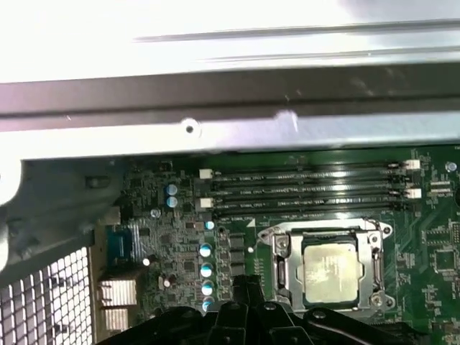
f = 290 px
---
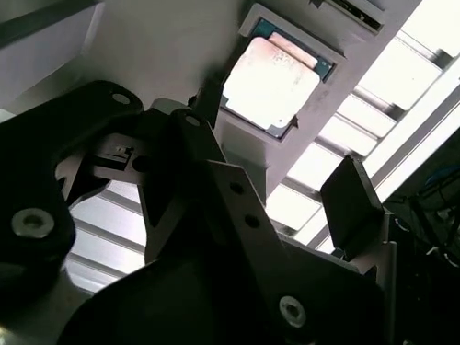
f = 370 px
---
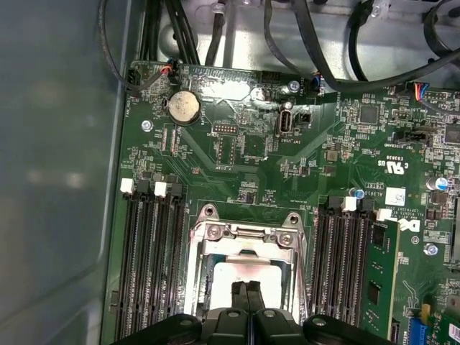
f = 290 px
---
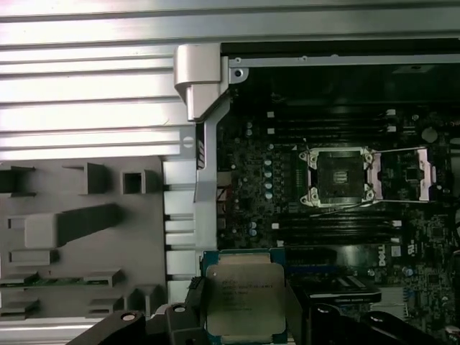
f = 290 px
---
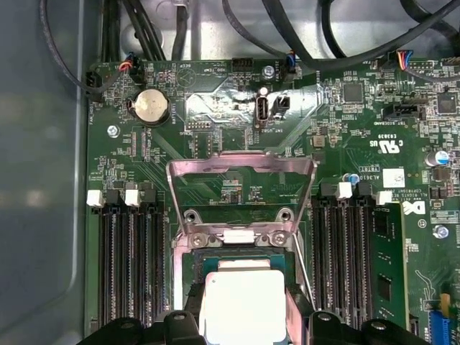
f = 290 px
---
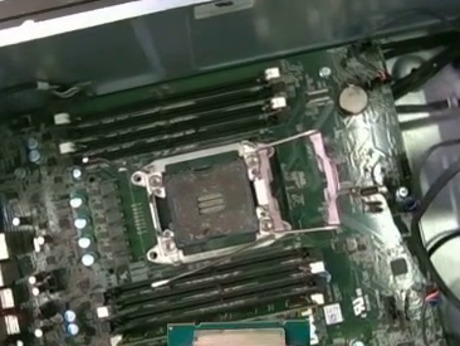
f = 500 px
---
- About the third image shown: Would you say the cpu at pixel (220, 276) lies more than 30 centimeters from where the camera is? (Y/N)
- N
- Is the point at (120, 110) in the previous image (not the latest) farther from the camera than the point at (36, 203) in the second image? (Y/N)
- Y
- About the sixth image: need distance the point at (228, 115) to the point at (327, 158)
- 7.7 centimeters
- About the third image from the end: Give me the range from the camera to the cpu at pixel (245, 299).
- 15.3 centimeters
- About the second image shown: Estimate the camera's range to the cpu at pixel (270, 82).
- 19.2 centimeters
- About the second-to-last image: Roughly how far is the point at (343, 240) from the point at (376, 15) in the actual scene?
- 15.4 centimeters
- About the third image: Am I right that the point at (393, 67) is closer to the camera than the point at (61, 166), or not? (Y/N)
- N
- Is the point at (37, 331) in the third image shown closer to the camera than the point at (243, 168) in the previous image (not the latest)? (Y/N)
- Y
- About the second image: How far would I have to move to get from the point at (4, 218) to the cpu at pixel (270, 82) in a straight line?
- 15.2 centimeters
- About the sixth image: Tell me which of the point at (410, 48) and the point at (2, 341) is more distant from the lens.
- the point at (410, 48)
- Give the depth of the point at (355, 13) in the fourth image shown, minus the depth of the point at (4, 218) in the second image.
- 31.4 centimeters
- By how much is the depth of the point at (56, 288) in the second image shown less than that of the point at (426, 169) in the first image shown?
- 15.3 centimeters
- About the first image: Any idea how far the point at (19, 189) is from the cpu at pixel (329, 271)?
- 20.2 centimeters
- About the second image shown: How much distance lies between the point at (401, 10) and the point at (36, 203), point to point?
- 18.9 centimeters
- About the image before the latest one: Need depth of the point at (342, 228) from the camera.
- 16.6 centimeters
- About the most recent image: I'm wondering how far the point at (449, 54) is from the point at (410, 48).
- 2.8 centimeters
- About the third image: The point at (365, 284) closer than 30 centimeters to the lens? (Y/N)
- Y
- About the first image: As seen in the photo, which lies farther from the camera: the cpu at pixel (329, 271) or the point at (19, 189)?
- the cpu at pixel (329, 271)
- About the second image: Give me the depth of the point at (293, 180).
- 25.8 centimeters
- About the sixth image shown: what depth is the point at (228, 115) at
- 35.6 centimeters
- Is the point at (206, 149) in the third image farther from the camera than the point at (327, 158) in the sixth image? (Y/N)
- N
